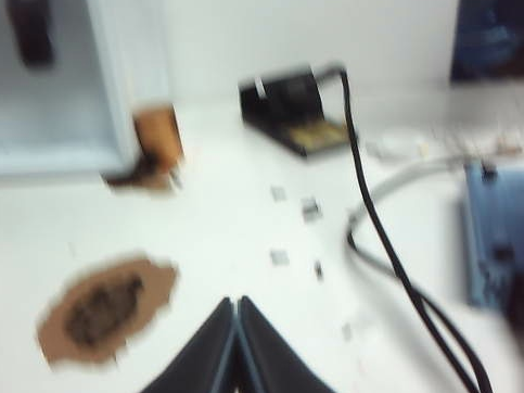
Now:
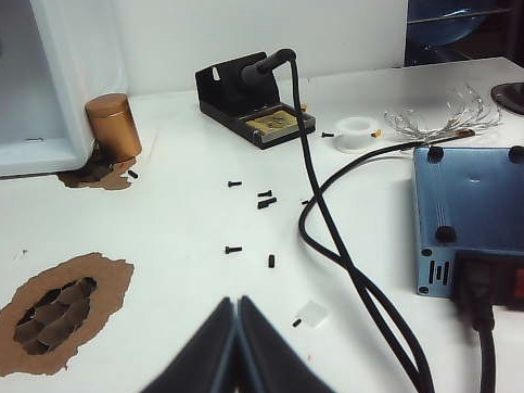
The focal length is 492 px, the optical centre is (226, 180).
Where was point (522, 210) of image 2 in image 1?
out of view
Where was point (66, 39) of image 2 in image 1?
[119, 46]
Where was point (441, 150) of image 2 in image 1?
[494, 168]
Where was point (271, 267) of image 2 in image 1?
[318, 276]
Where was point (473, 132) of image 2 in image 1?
[522, 149]
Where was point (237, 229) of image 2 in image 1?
[281, 238]
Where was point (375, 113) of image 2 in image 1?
[421, 128]
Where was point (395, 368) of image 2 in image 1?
[450, 381]
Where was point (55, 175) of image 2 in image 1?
[101, 177]
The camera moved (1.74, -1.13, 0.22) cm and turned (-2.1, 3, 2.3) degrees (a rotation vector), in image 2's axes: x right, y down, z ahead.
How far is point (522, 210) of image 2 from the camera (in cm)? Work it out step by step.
Same point in image 1: out of view, so can't triangulate
Depth by eye ≈ 34.6 cm
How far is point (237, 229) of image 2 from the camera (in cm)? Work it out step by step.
Same point in image 1: (281, 238)
Lens distortion: small
Without the rotation = (281, 238) rotated by (2.1, -3, -2.3) degrees = (257, 218)
Parallax in x = 257 − 237 = 20 px
Pixels from centre = 257 − 226 = 31 px
Depth = (focal length × move right − pixels from centre × move ahead) / parallax = (492 × 1.74 − 31 × 0.22) / 20 = (856.08 − 6.82) / 20 = 849.26 / 20 = 42.5 cm
